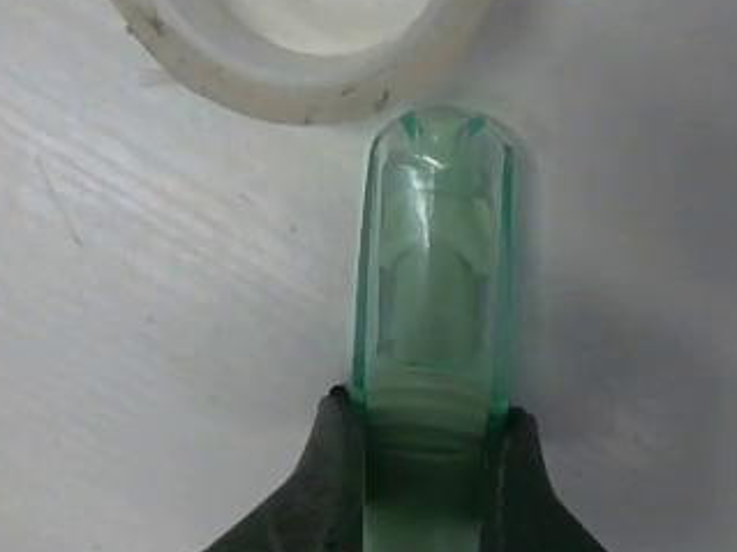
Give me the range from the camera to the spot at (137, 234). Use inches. Approximately 5.6 inches
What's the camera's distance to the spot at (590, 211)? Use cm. Approximately 13.2 centimetres
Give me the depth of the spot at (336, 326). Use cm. Approximately 14.5 centimetres
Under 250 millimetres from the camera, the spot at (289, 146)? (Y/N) Y
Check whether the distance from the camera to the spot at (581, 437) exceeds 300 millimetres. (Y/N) N
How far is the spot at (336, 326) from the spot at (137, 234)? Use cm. Approximately 3.3 centimetres
